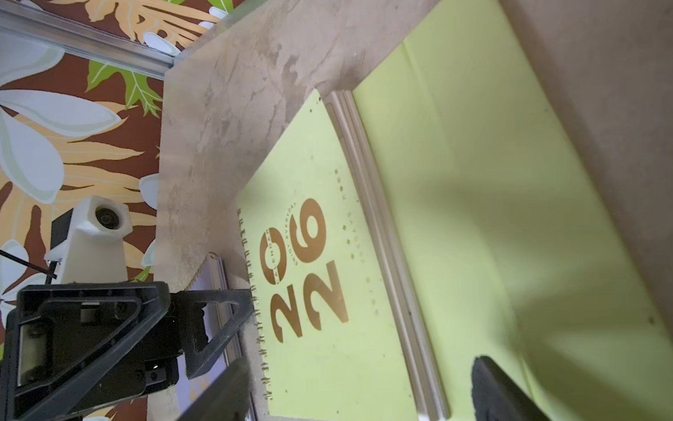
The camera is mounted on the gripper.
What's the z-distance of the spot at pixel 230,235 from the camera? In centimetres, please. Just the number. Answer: 29.8
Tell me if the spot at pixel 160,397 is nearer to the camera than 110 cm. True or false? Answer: True.
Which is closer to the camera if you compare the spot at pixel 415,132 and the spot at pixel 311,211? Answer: spot at pixel 415,132
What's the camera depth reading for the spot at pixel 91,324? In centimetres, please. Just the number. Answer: 19.2
